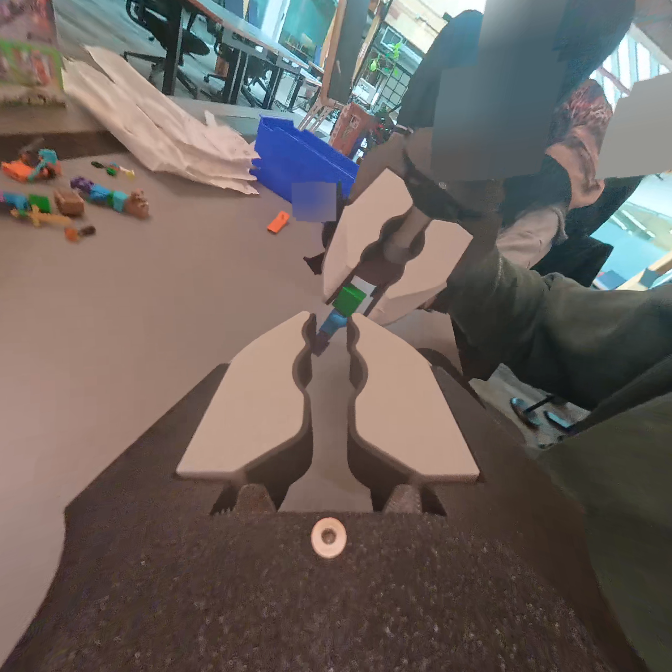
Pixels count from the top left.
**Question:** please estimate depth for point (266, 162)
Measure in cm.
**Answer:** I'd say 52.4 cm.

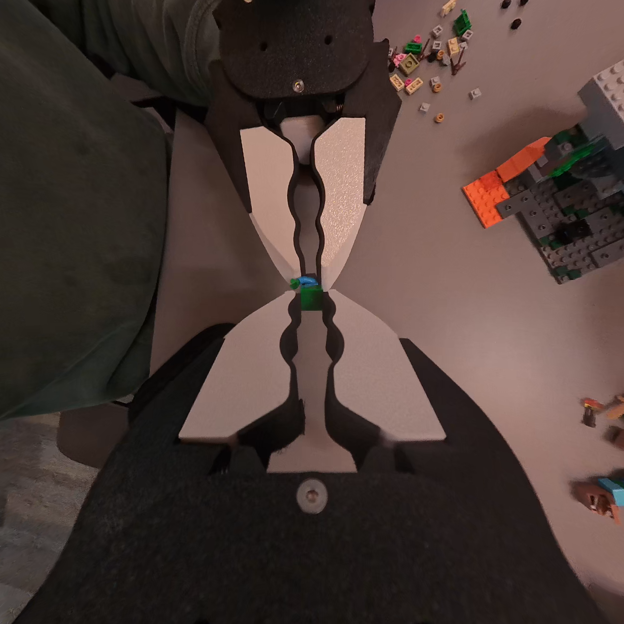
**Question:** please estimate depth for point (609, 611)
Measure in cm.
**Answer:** I'd say 23.5 cm.

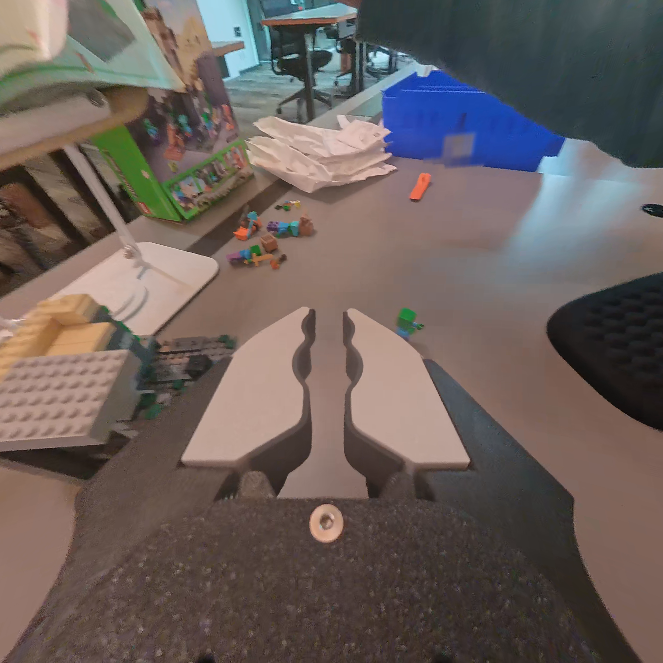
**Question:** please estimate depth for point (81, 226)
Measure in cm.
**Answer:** I'd say 195.5 cm.

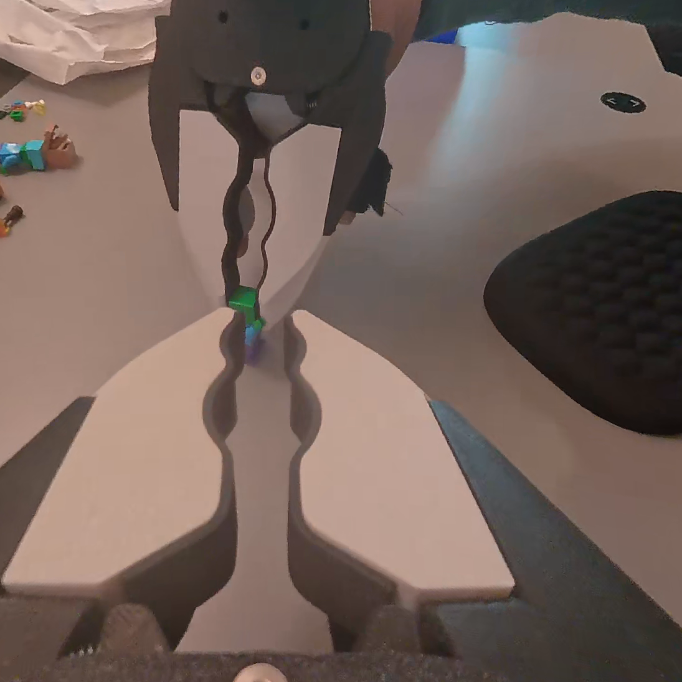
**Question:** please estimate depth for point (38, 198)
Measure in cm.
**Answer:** I'd say 31.2 cm.

